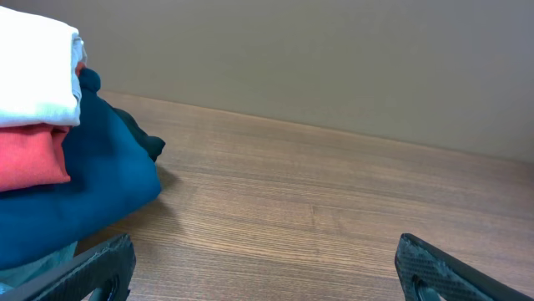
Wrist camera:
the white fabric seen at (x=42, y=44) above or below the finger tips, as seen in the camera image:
above
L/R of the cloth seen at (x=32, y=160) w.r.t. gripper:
left
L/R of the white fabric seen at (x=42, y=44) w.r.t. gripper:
left
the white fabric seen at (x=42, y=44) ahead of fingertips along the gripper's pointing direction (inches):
6.9
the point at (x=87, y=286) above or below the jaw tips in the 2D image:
below
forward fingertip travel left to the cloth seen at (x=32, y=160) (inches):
4.0
